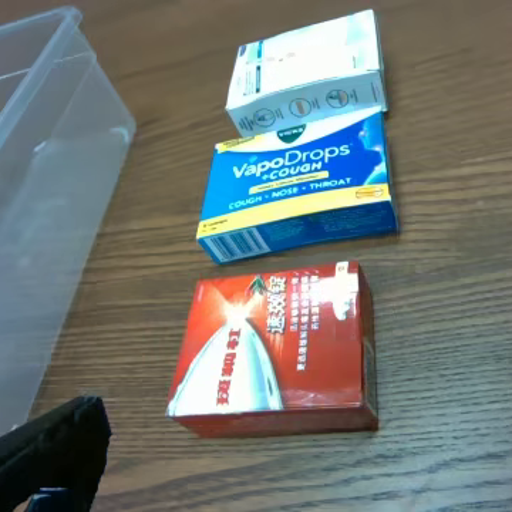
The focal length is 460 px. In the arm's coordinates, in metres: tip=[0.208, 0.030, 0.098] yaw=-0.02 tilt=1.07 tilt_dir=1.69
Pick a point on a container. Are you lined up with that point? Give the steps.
Container: pixel (3, 128)
Going straight down, the gripper lands at: (389, 503)
Gap right in the image ≈ -0.186 m
Gap up in the image ≈ 0.173 m
Image right, in the arm's axes = (cos(yaw), sin(yaw)) = (cos(-0.02), sin(-0.02)) = (1.000, -0.020)
Image up, in the arm's axes = (-sin(yaw), cos(yaw)) = (0.020, 1.000)
Move = gap right * image right + gap up * image up = -0.186 * (1.000, -0.020) + 0.173 * (0.020, 1.000) = (-0.183, 0.177) m
Target = tip + move = (0.208, 0.030) + (-0.183, 0.177) = (0.025, 0.207) m
Distance to move = sqrt((-0.183)^2 + 0.177^2) = 0.255 m
Lined up (within 0.02 m)? 0.255 >= 0.02, so no
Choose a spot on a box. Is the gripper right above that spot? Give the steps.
Box: pixel (275, 369)
Going straight down, the gripper lands at: (389, 503)
Gap right in the image ≈ -0.041 m
Gap up in the image ≈ 0.048 m
Image right, in the arm's axes = (cos(yaw), sin(yaw)) = (cos(-0.02), sin(-0.02)) = (1.000, -0.020)
Image up, in the arm's axes = (-sin(yaw), cos(yaw)) = (0.020, 1.000)
Move = gap right * image right + gap up * image up = -0.041 * (1.000, -0.020) + 0.048 * (0.020, 1.000) = (-0.040, 0.049) m
Target = tip + move = (0.208, 0.030) + (-0.040, 0.049) = (0.168, 0.079) m
Distance to move = sqrt((-0.040)^2 + 0.049^2) = 0.063 m
Lined up (within 0.02 m)? 0.063 >= 0.02, so no
